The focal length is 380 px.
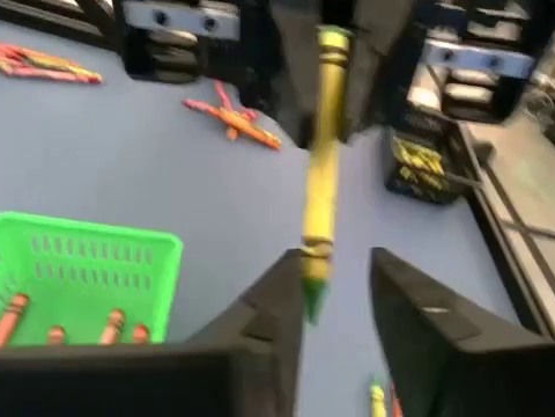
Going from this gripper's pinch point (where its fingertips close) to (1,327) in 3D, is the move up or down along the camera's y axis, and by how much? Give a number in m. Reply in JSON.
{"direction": "down", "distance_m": 0.054}

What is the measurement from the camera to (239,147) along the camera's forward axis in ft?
1.44

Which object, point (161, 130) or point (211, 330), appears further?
point (161, 130)

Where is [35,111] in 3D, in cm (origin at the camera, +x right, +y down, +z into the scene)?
(-24.9, -10.0, 39.8)

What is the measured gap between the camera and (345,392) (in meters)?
0.26

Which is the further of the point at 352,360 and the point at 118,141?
the point at 118,141

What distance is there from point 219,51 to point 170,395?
0.16m

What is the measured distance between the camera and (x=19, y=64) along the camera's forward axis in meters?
0.44

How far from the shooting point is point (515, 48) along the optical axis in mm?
156

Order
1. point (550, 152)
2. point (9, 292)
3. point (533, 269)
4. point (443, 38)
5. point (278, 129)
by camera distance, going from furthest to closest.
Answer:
point (550, 152), point (533, 269), point (278, 129), point (9, 292), point (443, 38)

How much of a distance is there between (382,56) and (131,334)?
23.2cm

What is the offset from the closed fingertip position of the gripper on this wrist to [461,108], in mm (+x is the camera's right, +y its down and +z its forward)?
(72, -66, 66)

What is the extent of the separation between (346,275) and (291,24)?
256 mm

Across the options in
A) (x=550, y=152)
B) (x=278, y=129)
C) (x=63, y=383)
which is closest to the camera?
(x=63, y=383)

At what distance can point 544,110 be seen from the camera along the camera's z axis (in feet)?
10.02

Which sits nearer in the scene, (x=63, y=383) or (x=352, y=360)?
(x=63, y=383)

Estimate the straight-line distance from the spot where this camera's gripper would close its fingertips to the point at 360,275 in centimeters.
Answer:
24.6

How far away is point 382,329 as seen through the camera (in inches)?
3.57

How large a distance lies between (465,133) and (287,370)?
1.670 ft

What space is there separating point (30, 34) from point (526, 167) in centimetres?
283.1

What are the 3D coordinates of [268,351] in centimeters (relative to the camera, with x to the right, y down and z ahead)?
(-0.1, 2.1, 5.6)

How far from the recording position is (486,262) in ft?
1.30

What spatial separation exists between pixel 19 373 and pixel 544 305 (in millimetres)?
424

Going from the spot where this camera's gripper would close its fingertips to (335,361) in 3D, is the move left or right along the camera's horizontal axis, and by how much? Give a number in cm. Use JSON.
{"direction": "right", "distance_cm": 2.7}

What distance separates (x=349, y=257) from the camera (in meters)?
0.35

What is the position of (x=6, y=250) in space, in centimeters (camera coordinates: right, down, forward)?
(-16.9, 2.6, 24.3)

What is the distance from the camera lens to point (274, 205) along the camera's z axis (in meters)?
0.38
